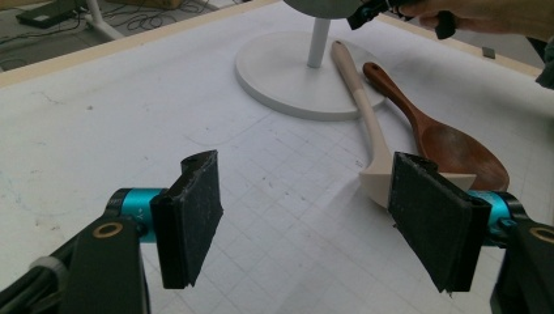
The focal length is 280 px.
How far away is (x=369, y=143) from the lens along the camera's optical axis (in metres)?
0.300

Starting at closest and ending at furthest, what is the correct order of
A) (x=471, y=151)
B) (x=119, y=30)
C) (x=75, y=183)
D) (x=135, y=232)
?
(x=135, y=232) < (x=75, y=183) < (x=471, y=151) < (x=119, y=30)

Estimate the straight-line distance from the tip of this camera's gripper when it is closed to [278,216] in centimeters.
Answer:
12.3

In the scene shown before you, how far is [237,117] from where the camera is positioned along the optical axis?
309 millimetres

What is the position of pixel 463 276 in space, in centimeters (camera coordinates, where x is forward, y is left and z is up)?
(7.3, -4.8, -3.1)

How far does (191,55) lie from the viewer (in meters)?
0.392

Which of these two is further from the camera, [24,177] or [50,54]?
[50,54]

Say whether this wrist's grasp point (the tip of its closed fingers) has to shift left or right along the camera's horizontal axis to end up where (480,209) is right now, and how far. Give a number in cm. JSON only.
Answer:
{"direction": "right", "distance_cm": 3.9}

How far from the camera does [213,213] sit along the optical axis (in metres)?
0.101

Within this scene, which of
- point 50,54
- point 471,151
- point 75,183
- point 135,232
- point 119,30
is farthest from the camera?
point 119,30

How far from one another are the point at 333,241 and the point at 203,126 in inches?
6.76

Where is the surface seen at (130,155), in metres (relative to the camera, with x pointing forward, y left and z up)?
(0.258, 0.135, 0.002)

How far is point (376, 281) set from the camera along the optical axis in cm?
19.9

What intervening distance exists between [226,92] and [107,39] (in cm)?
169.6

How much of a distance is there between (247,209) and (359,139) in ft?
0.484

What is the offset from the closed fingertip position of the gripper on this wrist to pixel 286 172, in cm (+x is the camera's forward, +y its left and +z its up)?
(14.8, 0.1, -0.7)

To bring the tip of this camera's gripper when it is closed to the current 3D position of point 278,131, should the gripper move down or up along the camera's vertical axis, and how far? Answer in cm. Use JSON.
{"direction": "up", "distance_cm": 3.4}

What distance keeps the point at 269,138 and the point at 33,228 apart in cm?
20.2

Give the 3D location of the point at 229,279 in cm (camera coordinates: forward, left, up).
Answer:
(19.1, 3.3, -8.3)

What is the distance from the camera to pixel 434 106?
0.362 m

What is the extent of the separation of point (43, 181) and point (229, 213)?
15.5 cm

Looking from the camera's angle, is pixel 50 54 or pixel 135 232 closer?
pixel 135 232

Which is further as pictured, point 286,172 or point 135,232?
point 286,172

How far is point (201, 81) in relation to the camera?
349mm

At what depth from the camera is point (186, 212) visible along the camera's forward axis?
0.075 meters

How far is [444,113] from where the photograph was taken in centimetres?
35.5

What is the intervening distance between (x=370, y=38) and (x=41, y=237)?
0.512 m
